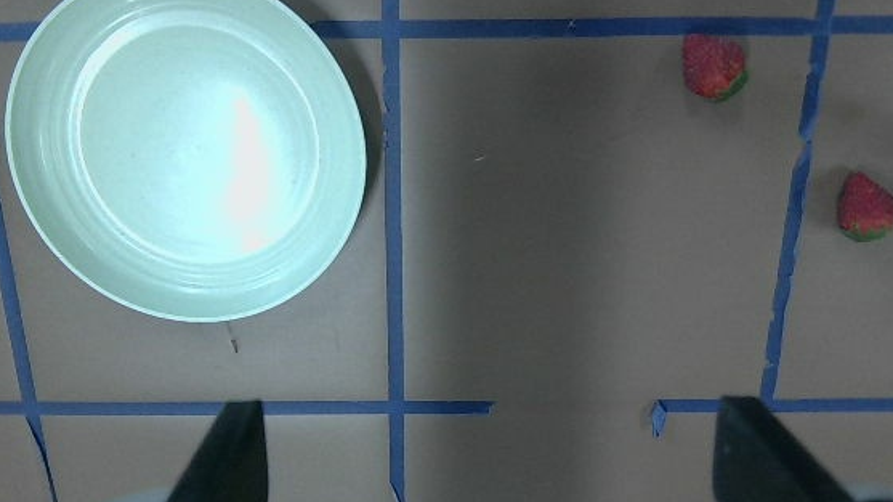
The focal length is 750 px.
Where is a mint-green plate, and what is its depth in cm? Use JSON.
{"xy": [185, 137], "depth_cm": 42.7}
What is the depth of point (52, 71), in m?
0.41
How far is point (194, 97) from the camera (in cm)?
42.1
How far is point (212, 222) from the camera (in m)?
0.44
